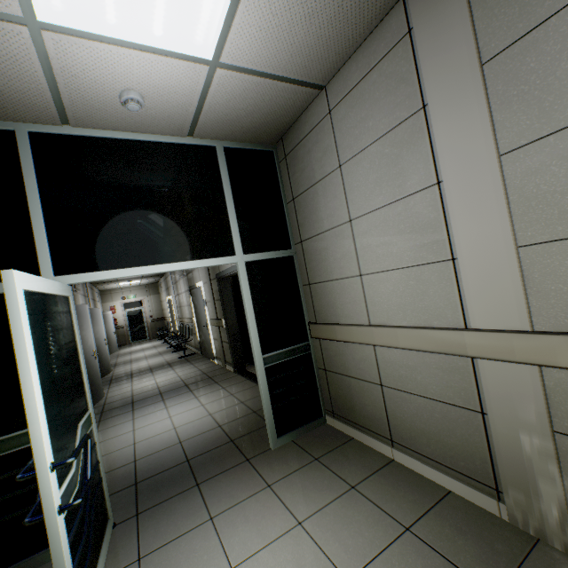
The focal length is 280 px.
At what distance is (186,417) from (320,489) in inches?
104

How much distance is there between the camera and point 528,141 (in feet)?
4.54

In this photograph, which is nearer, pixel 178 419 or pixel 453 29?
pixel 453 29

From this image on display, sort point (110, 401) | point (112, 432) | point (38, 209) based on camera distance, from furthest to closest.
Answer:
point (110, 401), point (112, 432), point (38, 209)

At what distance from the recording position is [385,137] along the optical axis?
205 cm

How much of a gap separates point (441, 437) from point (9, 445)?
3.10 metres

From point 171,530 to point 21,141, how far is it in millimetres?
3203

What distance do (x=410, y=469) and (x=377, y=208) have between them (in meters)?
2.12

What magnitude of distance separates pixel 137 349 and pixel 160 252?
506 inches

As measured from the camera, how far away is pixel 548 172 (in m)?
1.34

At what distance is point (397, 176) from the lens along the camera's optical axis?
202 cm

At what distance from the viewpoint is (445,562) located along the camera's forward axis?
1.56m

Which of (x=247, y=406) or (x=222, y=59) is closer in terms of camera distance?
(x=222, y=59)

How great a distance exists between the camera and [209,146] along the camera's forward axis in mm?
2973

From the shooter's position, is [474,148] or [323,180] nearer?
[474,148]

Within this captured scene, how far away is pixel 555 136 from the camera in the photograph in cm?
130

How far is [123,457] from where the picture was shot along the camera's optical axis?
338 cm

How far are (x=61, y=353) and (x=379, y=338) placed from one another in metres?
2.33

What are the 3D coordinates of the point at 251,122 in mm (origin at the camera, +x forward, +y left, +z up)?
(2783, 317, 1587)

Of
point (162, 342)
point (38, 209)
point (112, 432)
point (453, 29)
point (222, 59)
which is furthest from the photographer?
point (162, 342)

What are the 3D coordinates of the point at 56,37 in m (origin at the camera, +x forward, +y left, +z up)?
(1.63, 1.31, 1.41)

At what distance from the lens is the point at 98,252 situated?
2.41m

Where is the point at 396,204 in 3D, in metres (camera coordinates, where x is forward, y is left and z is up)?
(2.07, -0.82, 0.58)
